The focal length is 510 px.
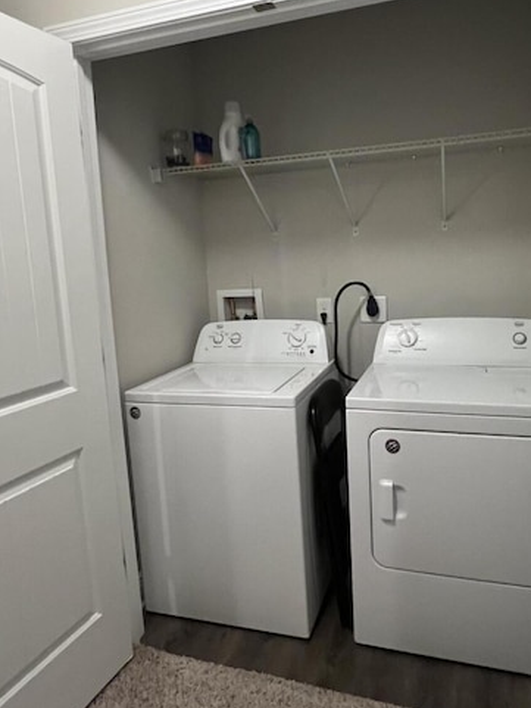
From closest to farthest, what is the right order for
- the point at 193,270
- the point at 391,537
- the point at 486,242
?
the point at 391,537 < the point at 486,242 < the point at 193,270

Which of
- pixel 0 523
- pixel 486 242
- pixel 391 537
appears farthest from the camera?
pixel 486 242

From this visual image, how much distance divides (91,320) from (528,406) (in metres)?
1.34

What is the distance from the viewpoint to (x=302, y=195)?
2.30 m

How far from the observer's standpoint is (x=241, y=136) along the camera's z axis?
7.09 feet

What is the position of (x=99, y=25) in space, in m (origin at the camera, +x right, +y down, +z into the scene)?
(-0.49, -0.97, 1.49)

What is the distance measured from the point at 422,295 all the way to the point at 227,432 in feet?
3.43

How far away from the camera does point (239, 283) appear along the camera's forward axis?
2529mm

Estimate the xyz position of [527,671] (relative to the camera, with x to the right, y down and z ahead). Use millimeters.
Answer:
(818, 976, 1612)

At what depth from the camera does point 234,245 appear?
8.18 ft

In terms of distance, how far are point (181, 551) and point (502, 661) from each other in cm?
113

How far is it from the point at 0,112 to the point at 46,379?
2.34 ft

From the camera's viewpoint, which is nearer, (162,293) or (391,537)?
(391,537)

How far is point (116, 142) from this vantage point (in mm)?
1951

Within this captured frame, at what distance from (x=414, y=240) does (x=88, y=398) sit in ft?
4.71

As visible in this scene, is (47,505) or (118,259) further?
(118,259)

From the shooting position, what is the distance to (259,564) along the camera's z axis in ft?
6.12

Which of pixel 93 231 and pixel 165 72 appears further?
pixel 165 72

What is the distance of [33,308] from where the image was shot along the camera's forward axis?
1450mm

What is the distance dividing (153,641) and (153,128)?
6.55 ft

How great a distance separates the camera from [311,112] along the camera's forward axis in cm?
225

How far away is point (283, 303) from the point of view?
8.04 feet

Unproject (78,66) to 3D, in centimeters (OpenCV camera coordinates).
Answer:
(-57, -90, 158)
